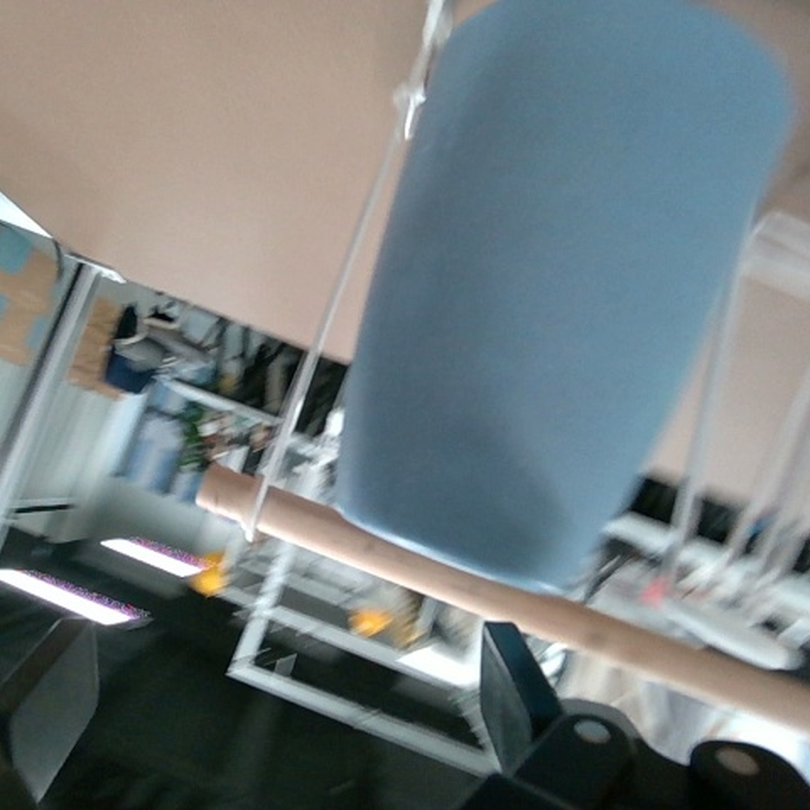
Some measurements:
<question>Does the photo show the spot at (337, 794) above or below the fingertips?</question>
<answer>Below</answer>
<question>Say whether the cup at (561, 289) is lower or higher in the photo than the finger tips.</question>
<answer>Higher</answer>
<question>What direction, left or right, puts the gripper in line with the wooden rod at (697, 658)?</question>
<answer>Right</answer>
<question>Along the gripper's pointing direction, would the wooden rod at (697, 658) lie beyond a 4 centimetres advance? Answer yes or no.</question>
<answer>No</answer>
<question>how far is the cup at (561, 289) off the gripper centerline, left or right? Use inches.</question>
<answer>Right by 2.1 inches</answer>
